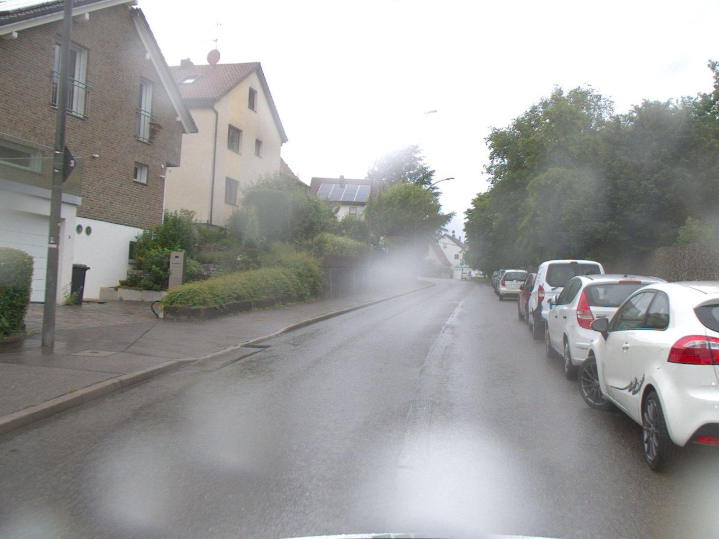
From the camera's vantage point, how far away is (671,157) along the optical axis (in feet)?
73.3

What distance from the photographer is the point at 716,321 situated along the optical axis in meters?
5.24

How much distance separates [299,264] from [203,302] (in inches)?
391

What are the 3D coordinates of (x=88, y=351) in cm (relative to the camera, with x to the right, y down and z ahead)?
(-423, 123, 1156)

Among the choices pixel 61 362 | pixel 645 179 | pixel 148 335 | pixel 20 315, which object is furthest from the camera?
pixel 645 179

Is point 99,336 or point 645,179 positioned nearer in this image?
point 99,336

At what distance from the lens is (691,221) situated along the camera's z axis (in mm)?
19550

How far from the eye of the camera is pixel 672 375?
5.52 m

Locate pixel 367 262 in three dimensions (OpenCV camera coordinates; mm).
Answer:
(474, -352, 41302)

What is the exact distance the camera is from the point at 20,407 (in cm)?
735

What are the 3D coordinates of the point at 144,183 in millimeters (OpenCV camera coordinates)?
(-8115, -3117, 27833)

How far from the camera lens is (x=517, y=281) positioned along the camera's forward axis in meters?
37.7

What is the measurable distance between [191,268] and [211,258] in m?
2.57

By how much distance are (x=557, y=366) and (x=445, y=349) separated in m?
2.84

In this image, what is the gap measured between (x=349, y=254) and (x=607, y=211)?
16821 mm

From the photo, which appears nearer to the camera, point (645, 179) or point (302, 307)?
point (645, 179)

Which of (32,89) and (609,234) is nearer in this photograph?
(32,89)

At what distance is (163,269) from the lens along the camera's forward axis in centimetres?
2473

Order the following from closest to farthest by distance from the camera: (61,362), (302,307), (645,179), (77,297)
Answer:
1. (61,362)
2. (77,297)
3. (645,179)
4. (302,307)

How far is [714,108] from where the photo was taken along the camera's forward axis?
36837 millimetres

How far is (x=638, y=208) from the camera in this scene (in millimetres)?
22923

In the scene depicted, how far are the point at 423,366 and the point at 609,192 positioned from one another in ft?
45.8

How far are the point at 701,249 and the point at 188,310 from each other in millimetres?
12915
